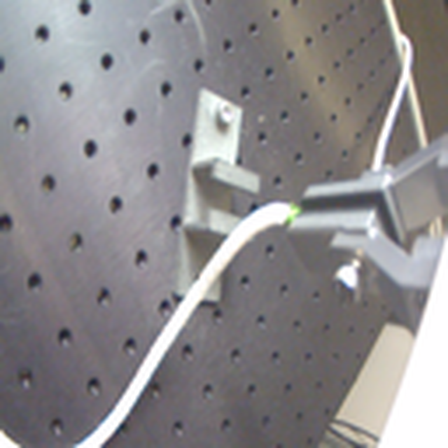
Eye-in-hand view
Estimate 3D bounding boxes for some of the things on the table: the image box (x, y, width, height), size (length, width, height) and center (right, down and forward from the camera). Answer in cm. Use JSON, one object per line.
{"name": "gray plastic bracket", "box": [178, 91, 81, 203], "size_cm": [8.6, 3.1, 2.8], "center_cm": [-0.1, -1.3, 20.1]}

